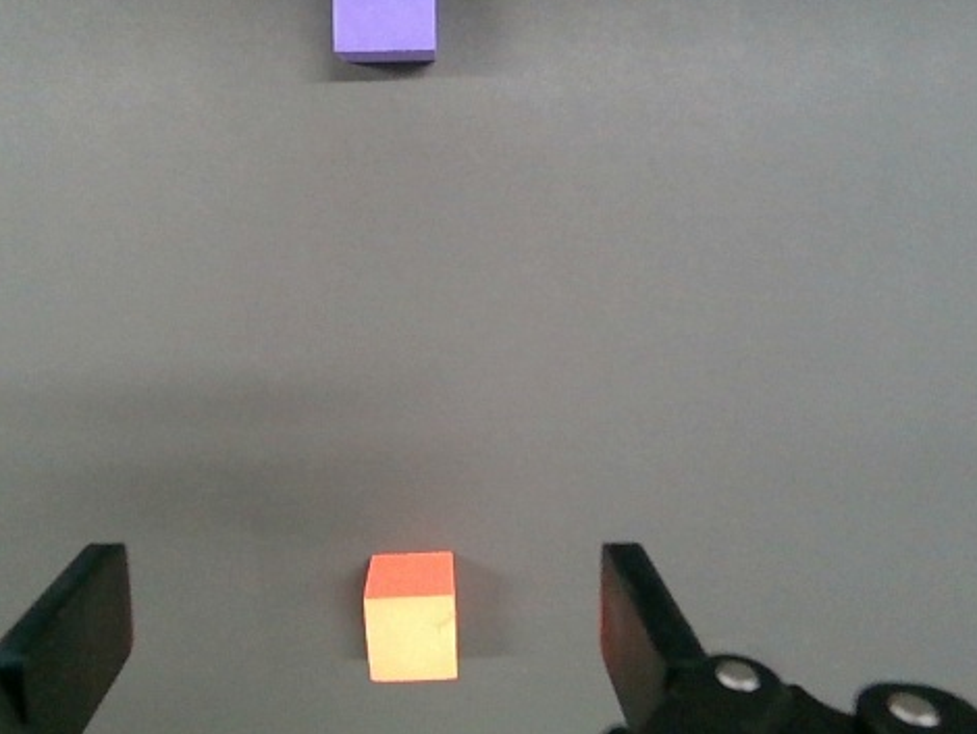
| estimated width of the orange block at column 408, row 587 | 0.062 meters |
| the orange block at column 408, row 587 depth from viewpoint | 0.555 meters |
